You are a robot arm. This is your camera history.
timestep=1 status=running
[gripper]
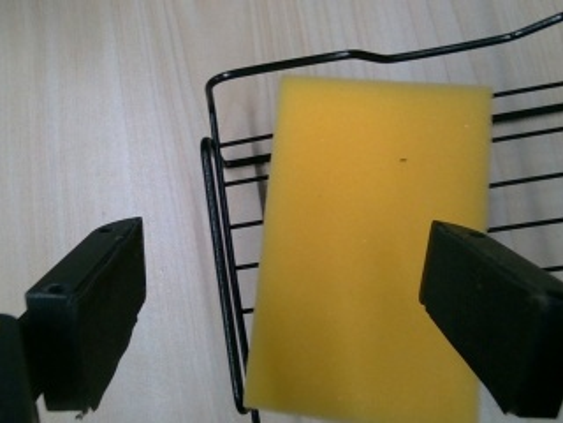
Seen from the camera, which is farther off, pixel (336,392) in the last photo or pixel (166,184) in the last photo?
Pixel (166,184) in the last photo, I'd say.
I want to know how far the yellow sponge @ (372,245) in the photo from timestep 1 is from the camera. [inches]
It's 5.1 in away.
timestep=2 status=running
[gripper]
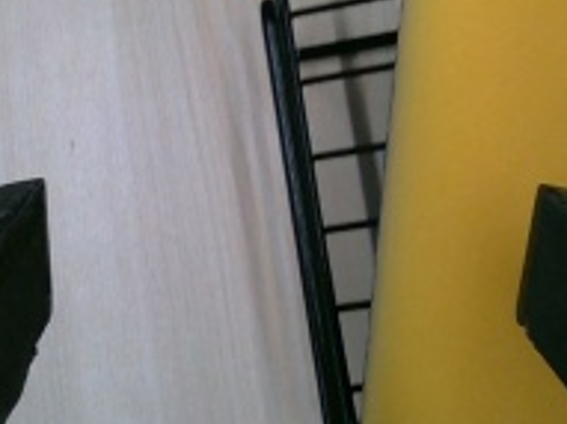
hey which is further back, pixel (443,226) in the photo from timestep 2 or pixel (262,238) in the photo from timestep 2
Pixel (262,238) in the photo from timestep 2, I'd say.
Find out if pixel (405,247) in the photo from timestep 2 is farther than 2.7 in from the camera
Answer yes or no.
Yes
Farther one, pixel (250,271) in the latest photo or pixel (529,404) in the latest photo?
Pixel (250,271) in the latest photo is the more distant one.
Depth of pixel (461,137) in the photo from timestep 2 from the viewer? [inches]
I'd estimate 4.7 in.
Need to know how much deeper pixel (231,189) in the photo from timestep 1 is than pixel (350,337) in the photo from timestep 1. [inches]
Something like 2.7 in.
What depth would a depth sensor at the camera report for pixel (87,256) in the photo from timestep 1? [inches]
Pixel (87,256) in the photo from timestep 1 sits about 2.9 in away.
